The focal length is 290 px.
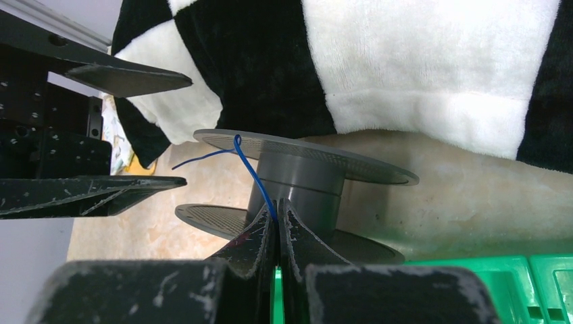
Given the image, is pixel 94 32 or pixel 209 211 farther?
pixel 94 32

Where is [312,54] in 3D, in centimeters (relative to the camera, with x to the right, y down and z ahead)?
(2.0, -8.5, 22.7)

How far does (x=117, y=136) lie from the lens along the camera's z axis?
63.5 cm

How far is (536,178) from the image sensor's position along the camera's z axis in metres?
0.257

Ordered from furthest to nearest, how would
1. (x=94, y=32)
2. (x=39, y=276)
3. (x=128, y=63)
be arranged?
(x=94, y=32) > (x=39, y=276) > (x=128, y=63)

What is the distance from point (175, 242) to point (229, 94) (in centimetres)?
31.2

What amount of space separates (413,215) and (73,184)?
295 mm

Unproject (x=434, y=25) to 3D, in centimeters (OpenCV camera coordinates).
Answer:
(9.3, -8.8, 18.3)

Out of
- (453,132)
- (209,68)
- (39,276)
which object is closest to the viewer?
(453,132)

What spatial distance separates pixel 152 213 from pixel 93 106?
0.353 meters

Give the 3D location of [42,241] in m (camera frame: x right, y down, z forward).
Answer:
(-0.590, 0.189, 0.697)

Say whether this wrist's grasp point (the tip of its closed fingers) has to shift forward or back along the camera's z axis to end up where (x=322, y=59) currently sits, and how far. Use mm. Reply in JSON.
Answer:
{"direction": "forward", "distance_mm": 79}

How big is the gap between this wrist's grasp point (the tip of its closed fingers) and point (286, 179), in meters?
0.086

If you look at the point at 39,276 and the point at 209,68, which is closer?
the point at 209,68

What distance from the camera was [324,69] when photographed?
0.764 ft

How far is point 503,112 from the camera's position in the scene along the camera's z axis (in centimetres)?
19.2

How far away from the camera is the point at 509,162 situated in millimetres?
269

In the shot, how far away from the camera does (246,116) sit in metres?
0.290

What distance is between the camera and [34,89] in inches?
7.42

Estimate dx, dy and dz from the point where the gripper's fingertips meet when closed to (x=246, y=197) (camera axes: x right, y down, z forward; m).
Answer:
(-0.054, 0.029, 0.281)

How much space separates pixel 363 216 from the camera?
0.334 m

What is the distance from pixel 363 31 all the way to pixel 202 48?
0.512 feet

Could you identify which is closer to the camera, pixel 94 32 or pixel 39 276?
pixel 39 276

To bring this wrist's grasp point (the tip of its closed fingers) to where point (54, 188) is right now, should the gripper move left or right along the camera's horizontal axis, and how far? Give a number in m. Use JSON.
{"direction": "left", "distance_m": 0.131}

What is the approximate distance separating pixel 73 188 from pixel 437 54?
0.244 metres

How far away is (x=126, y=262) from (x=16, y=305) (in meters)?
0.917

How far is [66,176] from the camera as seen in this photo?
7.98 inches
